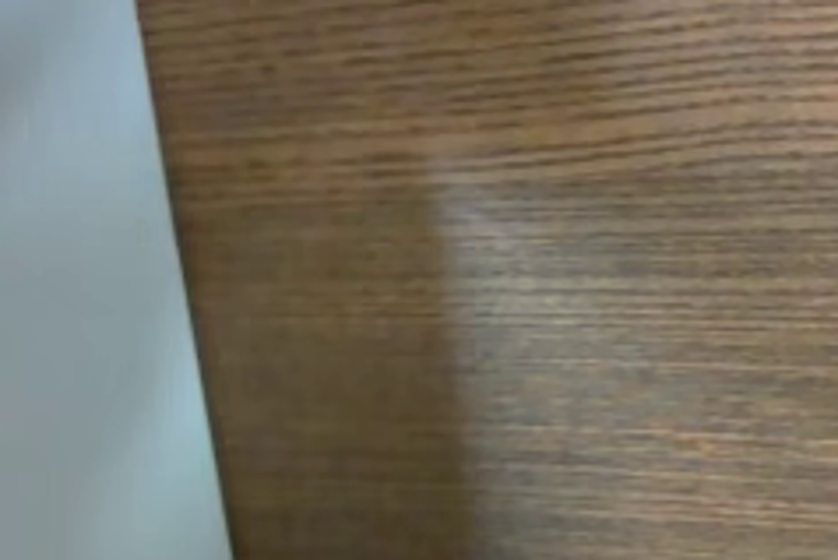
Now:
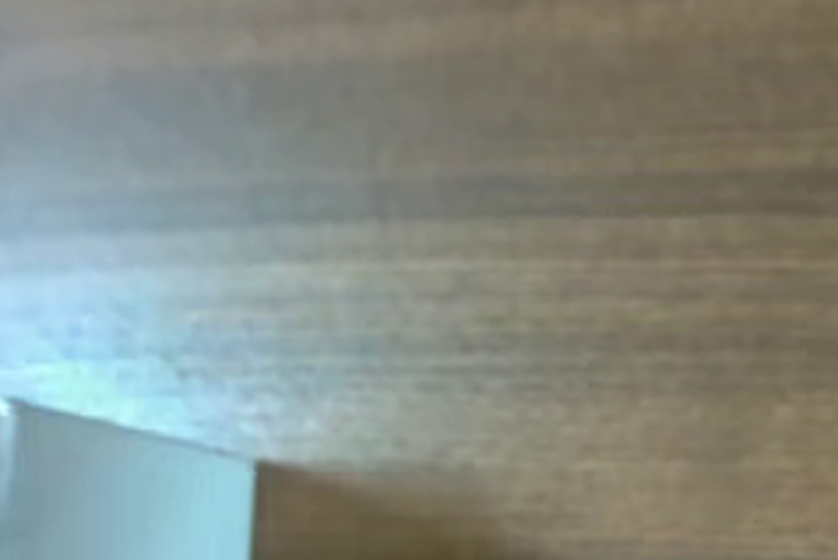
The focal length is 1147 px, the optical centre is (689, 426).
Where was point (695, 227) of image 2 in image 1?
out of view
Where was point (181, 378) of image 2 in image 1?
out of view
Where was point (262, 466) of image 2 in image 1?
out of view
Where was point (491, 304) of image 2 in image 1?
out of view
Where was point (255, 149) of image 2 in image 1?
out of view
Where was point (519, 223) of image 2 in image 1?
out of view
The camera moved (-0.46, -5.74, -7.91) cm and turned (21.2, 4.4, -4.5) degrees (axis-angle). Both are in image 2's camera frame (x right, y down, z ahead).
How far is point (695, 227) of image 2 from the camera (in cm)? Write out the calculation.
Same point in image 1: out of view, so can't triangulate
Depth by eye ≈ 32.4 cm
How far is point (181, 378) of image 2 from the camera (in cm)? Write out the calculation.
Same point in image 1: out of view, so can't triangulate
Depth by eye ≈ 33.8 cm
